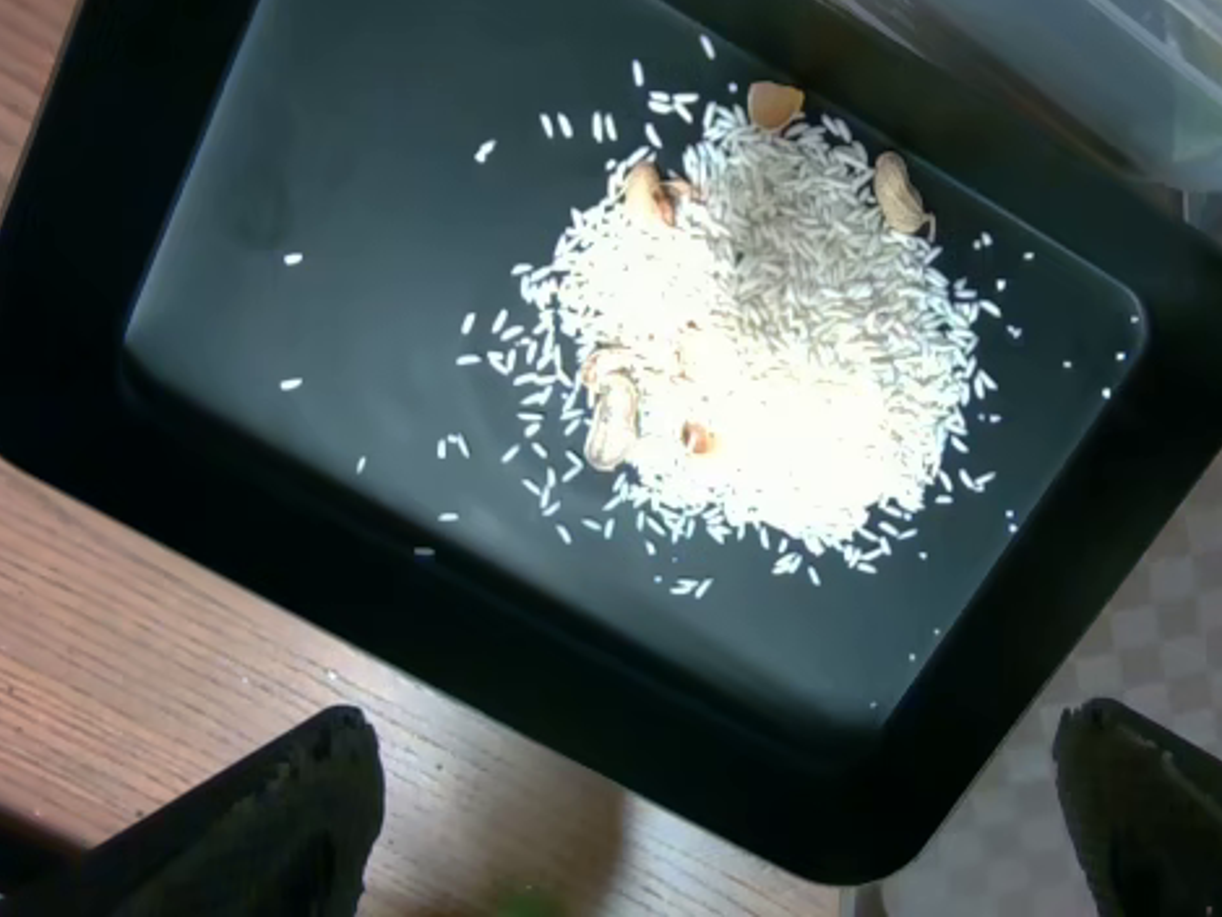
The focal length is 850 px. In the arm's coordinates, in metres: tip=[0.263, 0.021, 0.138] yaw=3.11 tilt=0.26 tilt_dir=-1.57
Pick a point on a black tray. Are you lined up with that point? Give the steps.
Black tray: at (209, 319)
Where the gripper would land: (713, 468)
Gap right in the image ≈ -0.141 m
Gap up in the image ≈ 0.039 m
Image right, in the arm's axes = (cos(yaw), sin(yaw)) = (cos(3.11), sin(3.11)) = (-1.000, 0.032)
Image up, in the arm's axes = (-sin(yaw), cos(yaw)) = (-0.032, -1.000)
Move = gap right × image right + gap up × image up = -0.141 × (-1.000, 0.032) + 0.039 × (-0.032, -1.000) = (0.140, -0.044) m
Goal = tip + move = (0.263, 0.021) + (0.140, -0.044) = (0.403, -0.023) m
Length of the move = √(0.140² + (-0.044)²) = 0.147 m
Lined up (within 0.02 m)? 0.147 ≥ 0.02, so no
